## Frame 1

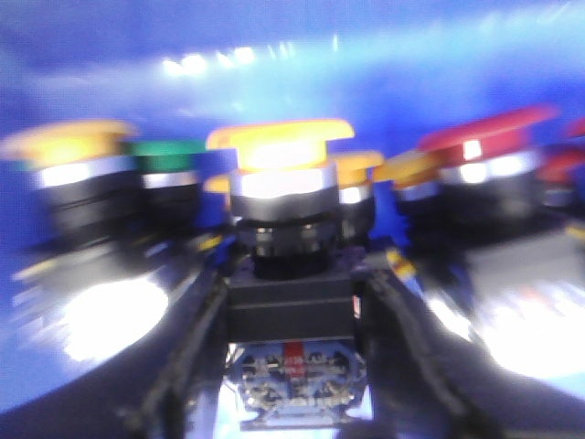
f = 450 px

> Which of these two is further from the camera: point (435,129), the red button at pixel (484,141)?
Point (435,129)
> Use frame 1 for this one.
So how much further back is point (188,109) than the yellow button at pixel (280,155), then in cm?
8.8 cm
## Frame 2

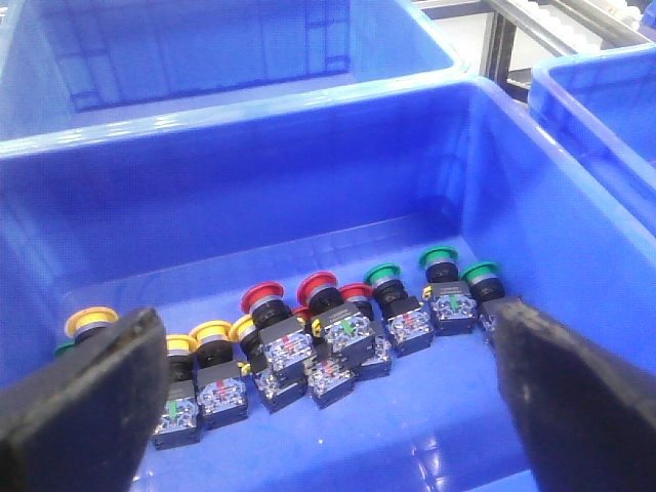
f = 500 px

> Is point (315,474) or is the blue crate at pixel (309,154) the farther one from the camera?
The blue crate at pixel (309,154)
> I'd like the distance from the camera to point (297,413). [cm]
39.7 cm
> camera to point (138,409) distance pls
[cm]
8.8 cm
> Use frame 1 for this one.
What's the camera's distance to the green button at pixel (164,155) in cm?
16.6 cm
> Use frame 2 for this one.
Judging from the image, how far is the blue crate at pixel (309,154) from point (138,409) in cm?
36.9 cm
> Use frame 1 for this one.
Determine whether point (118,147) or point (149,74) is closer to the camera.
Point (118,147)
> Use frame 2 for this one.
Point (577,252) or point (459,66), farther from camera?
Point (459,66)
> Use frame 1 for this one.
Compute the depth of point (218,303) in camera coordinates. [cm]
10.6 cm
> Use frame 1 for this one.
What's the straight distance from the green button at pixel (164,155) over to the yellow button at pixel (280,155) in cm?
7.0 cm
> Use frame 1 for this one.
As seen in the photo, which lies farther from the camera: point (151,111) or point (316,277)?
Point (151,111)
